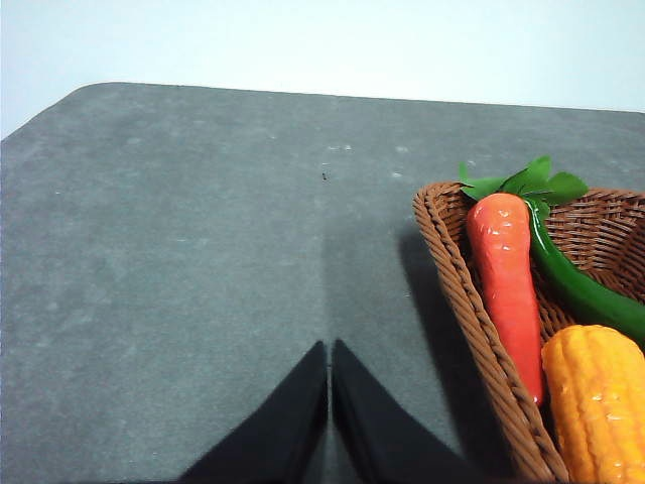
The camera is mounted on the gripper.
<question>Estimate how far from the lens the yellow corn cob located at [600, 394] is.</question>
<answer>7.8 inches</answer>
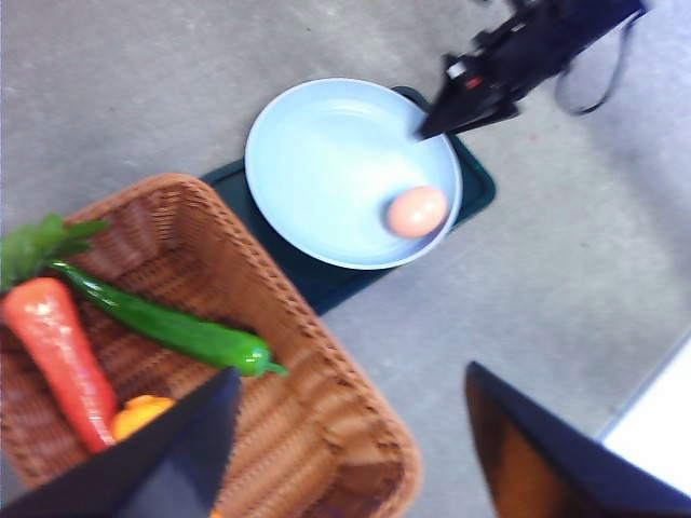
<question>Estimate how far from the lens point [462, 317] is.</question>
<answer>17.7 inches</answer>
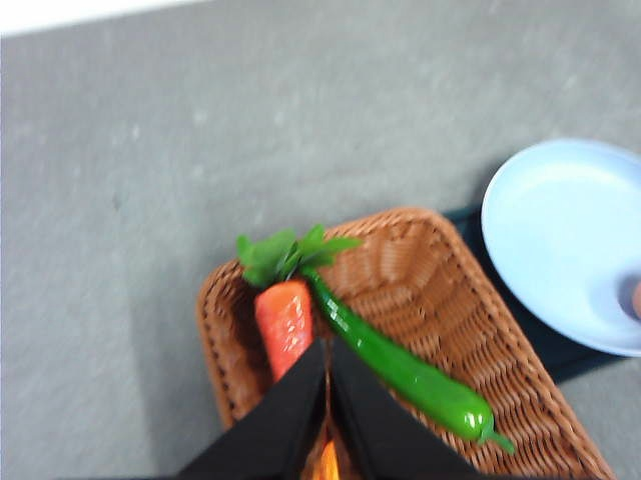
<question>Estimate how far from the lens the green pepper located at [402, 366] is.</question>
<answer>12.4 inches</answer>
